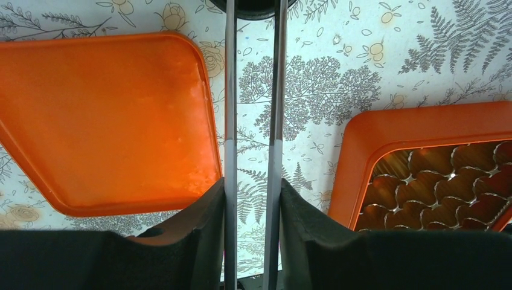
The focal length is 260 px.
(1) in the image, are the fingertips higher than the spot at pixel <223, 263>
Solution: yes
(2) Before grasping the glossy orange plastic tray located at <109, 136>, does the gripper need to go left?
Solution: yes
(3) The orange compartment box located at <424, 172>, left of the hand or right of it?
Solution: right
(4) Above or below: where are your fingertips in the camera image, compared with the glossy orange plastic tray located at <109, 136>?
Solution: below
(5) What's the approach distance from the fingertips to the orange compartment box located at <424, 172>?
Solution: 62 millimetres
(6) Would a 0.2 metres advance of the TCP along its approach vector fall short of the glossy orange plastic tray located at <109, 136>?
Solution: no
